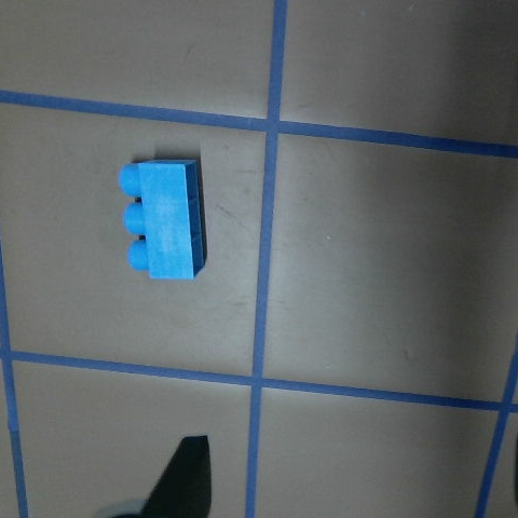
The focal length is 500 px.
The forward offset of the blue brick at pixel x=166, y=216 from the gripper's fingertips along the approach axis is 25.0 cm.
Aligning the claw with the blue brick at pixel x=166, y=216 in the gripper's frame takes 14.3 cm to the left and 6.6 cm up.
